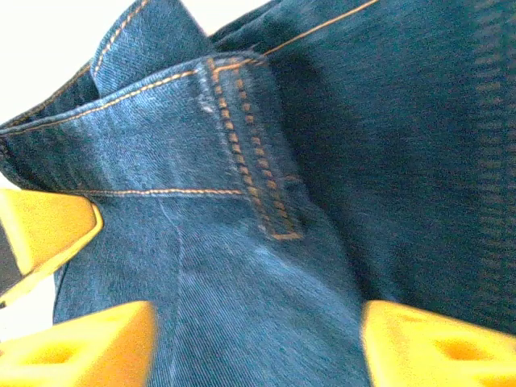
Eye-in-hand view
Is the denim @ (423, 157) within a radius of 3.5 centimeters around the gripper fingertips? no
